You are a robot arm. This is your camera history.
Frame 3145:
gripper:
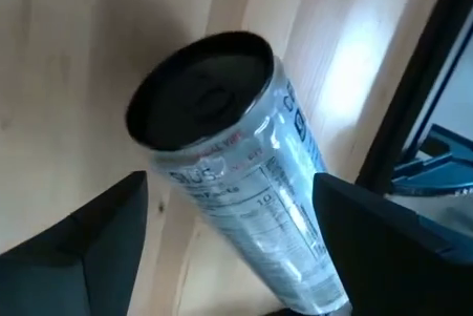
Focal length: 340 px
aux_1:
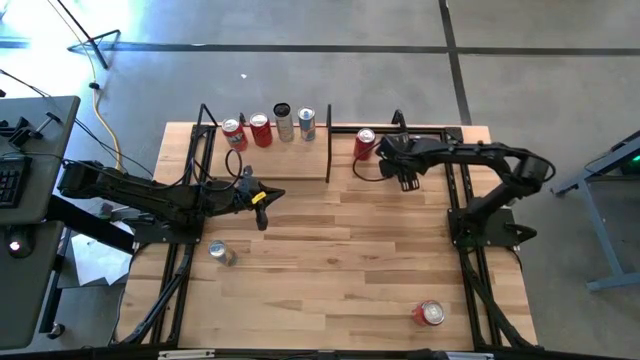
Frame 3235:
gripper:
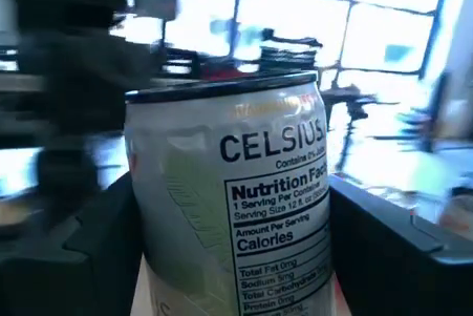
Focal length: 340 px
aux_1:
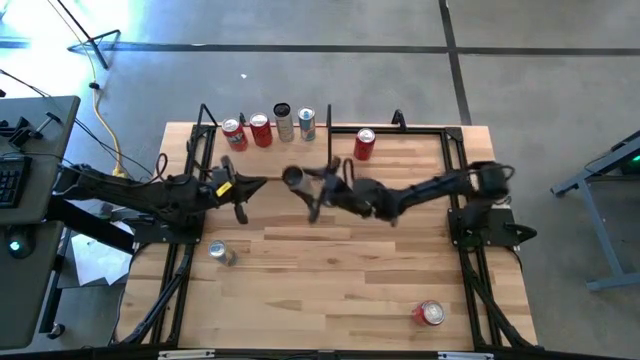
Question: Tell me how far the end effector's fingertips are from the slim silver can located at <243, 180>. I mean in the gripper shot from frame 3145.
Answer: 1.0 cm.

